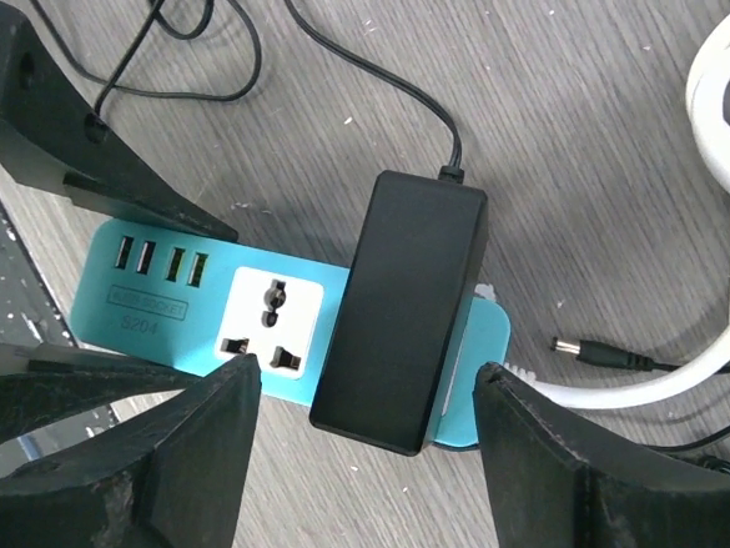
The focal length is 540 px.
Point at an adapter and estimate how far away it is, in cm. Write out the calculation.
Location: (423, 234)
Edge pixels: (367, 443), (442, 181)
Apparent size = sqrt((442 - 367)^2 + (443 - 181)^2) = 273 px
True size: about 7.2 cm
Distance from the camera = focal length * true size / apparent size = 540 * 7.2 / 273 = 14.2 cm
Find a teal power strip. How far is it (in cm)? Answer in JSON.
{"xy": [159, 277], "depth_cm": 19.5}
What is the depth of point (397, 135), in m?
0.199
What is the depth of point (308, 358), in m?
0.180
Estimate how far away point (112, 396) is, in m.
0.166
